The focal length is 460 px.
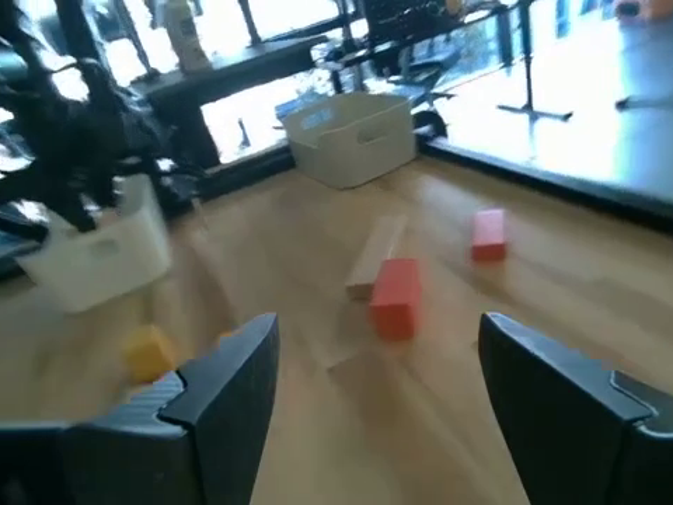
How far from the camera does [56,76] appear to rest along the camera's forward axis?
0.44 meters

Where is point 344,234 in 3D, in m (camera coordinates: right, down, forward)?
(0.009, -0.019, 0.499)

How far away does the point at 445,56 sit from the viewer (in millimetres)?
3614

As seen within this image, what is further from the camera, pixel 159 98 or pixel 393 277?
pixel 159 98

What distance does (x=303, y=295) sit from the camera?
417mm

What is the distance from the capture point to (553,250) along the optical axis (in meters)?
0.38

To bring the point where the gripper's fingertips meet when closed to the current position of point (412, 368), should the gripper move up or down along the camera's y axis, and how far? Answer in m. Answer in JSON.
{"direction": "down", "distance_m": 0.059}

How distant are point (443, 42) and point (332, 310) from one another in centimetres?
372.1

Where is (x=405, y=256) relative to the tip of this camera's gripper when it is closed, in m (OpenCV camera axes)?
(0.054, -0.016, 0.320)

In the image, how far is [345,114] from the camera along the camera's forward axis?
2.476 ft

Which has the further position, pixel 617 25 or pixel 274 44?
pixel 617 25

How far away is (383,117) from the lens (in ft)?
1.91

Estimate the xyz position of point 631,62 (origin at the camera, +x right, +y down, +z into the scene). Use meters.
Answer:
(2.444, -1.574, 3.709)

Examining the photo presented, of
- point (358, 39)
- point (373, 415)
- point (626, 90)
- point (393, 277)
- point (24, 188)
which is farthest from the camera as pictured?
point (626, 90)

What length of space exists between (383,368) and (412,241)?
16.8 centimetres

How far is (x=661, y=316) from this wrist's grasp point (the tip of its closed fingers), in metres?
0.27

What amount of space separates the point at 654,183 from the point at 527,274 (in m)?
2.20

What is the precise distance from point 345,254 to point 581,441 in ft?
1.30

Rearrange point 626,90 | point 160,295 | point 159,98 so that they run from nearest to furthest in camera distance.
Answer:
point 160,295 → point 159,98 → point 626,90

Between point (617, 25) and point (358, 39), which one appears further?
point (617, 25)

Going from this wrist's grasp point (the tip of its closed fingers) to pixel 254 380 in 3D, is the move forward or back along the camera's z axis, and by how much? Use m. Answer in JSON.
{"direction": "back", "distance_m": 0.025}

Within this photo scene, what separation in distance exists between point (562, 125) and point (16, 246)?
3.18 meters

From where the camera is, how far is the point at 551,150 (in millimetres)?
2697

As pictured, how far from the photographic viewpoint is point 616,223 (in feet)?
1.26

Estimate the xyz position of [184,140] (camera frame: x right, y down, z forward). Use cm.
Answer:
(-35.4, -26.0, 106.2)

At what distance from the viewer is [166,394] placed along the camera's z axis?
2.62 inches

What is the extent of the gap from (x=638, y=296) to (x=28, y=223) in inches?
27.77
